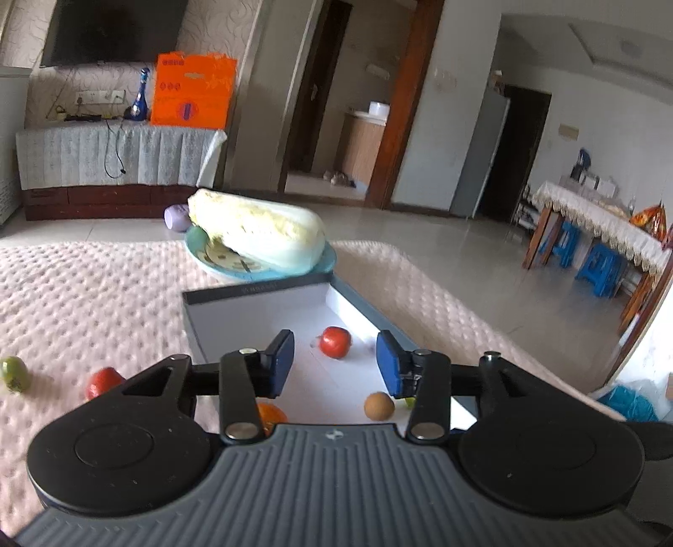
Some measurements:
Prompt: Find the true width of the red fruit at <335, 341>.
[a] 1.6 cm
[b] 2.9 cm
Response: b

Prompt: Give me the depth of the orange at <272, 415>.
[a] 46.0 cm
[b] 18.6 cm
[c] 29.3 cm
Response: b

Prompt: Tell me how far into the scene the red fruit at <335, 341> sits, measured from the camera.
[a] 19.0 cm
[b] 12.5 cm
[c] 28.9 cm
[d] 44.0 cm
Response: c

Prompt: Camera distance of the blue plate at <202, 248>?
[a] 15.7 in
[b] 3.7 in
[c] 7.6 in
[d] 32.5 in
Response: a

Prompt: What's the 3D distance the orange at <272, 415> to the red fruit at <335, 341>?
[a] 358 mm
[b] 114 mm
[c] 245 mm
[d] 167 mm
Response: b

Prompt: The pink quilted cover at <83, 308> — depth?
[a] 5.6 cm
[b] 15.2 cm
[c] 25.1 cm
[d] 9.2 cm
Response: c

